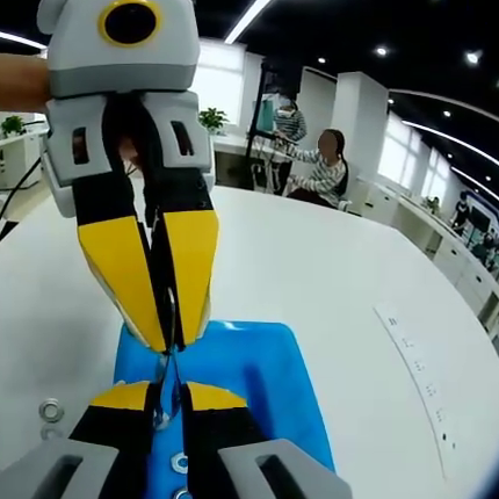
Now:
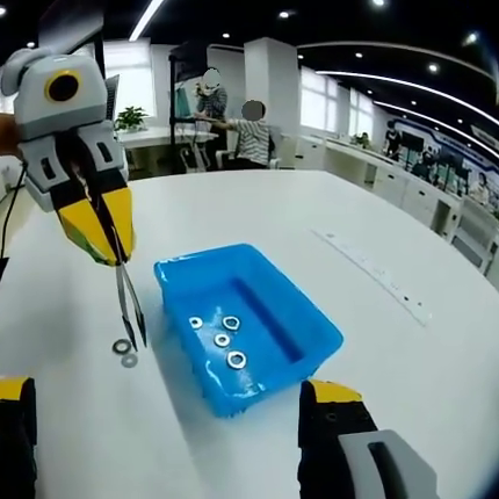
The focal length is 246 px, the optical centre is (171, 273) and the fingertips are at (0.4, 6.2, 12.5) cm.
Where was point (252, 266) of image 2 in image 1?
[281, 359]
